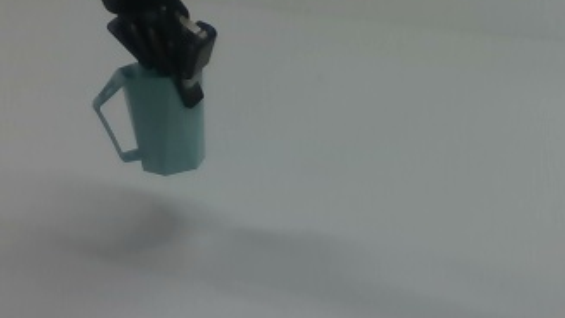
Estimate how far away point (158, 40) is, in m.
0.96
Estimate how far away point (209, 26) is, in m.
0.94
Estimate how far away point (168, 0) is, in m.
0.93
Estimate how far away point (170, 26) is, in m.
0.94
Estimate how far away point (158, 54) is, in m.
0.98
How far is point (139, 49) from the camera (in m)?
1.00
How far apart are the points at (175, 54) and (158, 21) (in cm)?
4.0
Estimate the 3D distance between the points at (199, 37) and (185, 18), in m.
0.02
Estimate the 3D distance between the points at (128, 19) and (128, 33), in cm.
4.2
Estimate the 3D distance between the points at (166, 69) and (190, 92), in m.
0.03
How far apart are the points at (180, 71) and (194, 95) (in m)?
0.03
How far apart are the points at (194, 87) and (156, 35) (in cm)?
7.5
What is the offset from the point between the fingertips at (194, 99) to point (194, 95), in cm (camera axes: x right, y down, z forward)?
0.3, -0.4, -1.9
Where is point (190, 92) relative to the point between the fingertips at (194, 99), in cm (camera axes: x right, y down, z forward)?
-0.1, -0.7, -1.9
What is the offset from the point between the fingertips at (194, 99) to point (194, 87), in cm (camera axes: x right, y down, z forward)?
0.3, -1.2, -2.3
